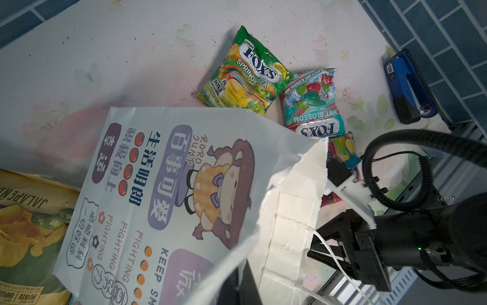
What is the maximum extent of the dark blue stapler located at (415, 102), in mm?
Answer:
Maybe 143mm.
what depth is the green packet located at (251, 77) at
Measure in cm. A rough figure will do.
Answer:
Roughly 32cm.
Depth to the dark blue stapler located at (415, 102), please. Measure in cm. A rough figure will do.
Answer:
About 39cm.
